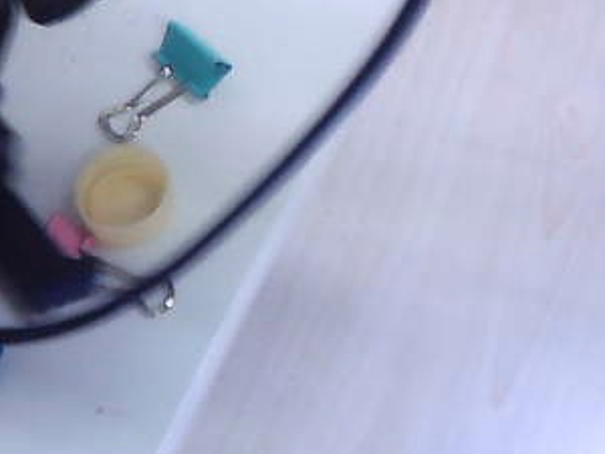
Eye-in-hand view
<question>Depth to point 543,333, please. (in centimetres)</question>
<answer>36.0 cm</answer>
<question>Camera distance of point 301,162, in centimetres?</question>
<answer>32.4 cm</answer>
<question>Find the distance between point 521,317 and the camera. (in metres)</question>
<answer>0.363 m</answer>
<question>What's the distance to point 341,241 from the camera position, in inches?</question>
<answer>14.8 in</answer>
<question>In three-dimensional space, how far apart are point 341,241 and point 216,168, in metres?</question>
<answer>0.075 m</answer>
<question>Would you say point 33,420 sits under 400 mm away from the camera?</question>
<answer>Yep</answer>
